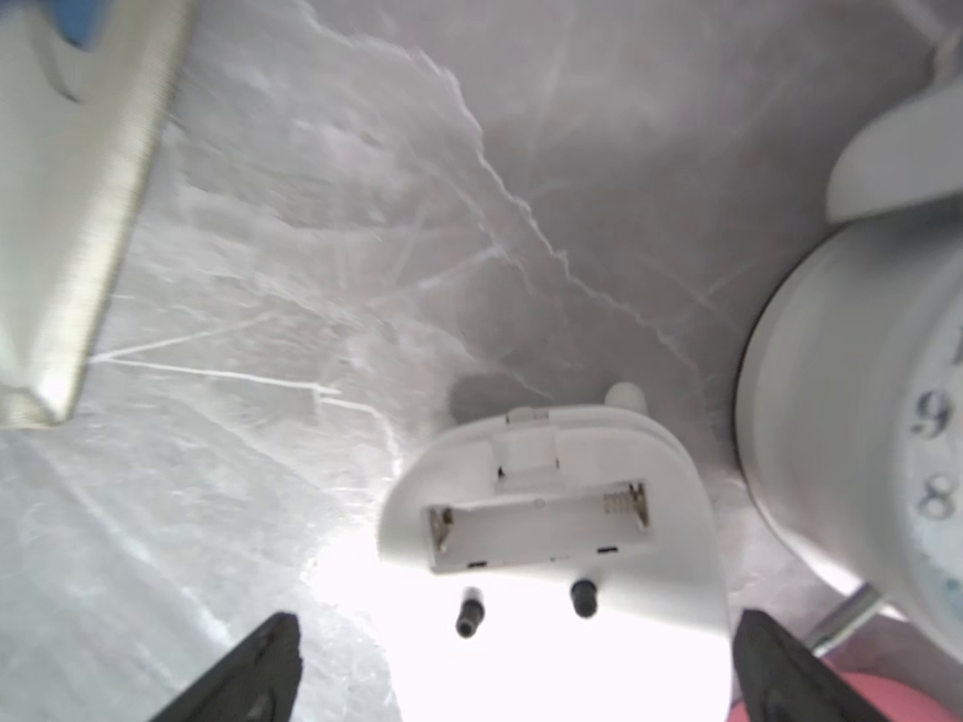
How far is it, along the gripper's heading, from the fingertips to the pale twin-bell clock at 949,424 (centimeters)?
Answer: 1.7
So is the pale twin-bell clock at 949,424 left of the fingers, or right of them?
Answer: right
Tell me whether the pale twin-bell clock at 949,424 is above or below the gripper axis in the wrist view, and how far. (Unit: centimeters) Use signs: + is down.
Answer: -4.0
